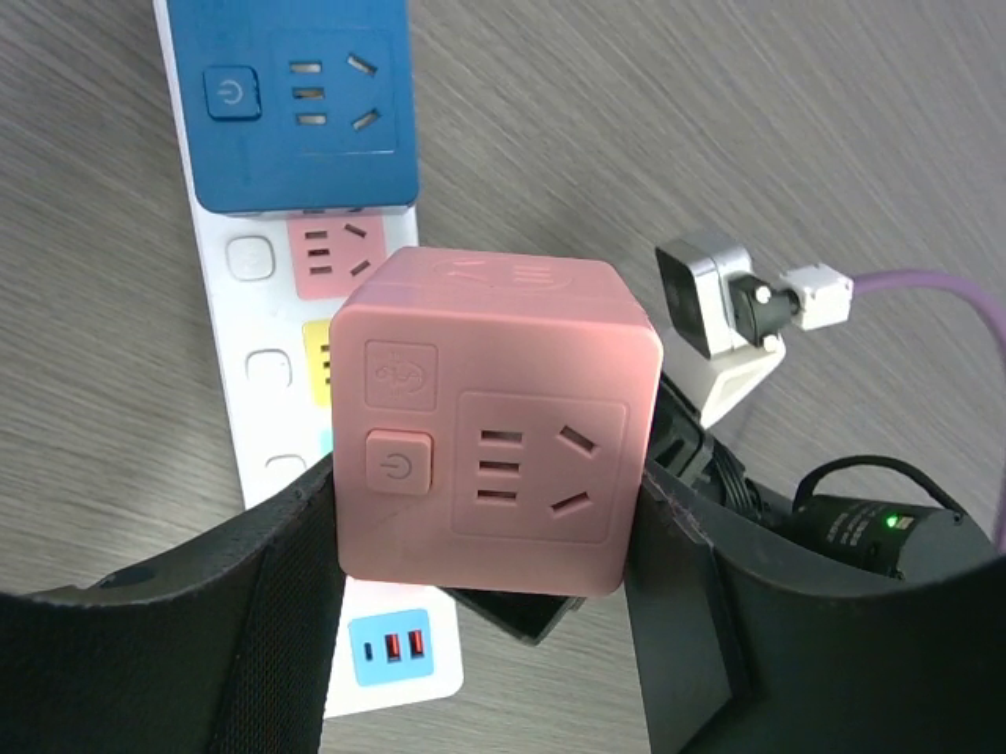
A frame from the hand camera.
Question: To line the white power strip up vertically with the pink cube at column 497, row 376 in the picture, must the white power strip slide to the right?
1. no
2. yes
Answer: 2

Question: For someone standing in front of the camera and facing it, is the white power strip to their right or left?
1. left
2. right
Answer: 2

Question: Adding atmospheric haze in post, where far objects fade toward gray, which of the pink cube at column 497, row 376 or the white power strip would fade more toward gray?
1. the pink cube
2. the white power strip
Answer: 2

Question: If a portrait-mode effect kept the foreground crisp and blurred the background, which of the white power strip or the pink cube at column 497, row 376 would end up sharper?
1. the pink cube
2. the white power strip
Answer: 1

